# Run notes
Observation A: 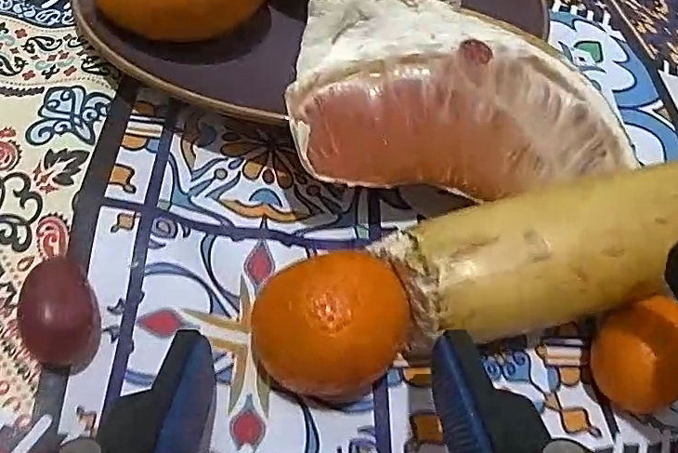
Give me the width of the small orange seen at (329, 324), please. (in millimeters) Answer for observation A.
37mm
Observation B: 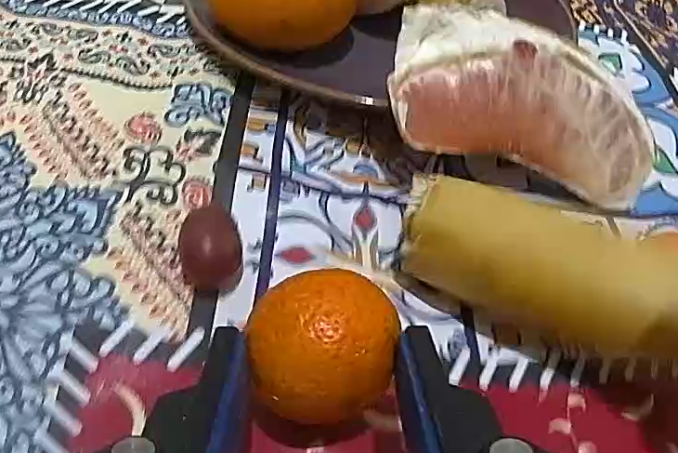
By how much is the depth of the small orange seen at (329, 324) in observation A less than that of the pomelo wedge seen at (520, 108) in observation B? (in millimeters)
71mm
